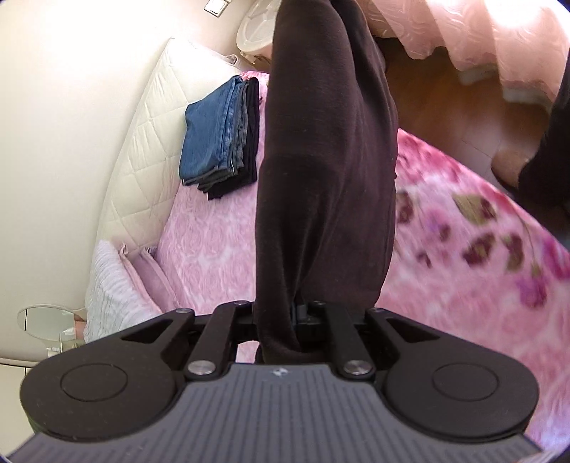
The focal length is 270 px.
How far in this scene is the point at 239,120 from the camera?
0.567 m

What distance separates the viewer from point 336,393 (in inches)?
2.05

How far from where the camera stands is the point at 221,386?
54 millimetres

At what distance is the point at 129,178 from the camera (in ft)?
2.558

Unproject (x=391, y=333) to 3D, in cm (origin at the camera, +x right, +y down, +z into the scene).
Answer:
(3.4, 3.2, 7.5)

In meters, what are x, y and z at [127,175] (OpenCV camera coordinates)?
(-0.525, -0.197, 0.770)

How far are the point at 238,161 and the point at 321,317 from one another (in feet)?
1.644

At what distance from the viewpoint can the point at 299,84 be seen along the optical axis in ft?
0.311

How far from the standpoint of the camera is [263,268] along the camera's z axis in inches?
3.74

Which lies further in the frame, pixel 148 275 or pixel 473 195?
pixel 148 275

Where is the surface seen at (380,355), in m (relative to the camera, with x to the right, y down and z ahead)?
(0.031, 0.039, 0.074)

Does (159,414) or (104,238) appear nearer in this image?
(159,414)

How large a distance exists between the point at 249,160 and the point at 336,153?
497 mm

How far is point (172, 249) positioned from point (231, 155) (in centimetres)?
40.8

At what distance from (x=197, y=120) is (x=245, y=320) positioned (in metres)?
0.700

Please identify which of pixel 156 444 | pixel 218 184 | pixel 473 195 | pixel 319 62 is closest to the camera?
pixel 156 444

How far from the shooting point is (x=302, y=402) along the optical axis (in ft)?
0.164

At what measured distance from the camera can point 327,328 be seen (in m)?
0.085

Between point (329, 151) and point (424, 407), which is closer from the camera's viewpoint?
point (424, 407)

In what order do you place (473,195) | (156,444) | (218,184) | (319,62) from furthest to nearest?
(218,184), (473,195), (319,62), (156,444)

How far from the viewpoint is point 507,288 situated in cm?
27.7

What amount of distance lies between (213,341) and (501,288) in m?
0.405

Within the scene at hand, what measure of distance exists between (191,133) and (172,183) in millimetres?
172
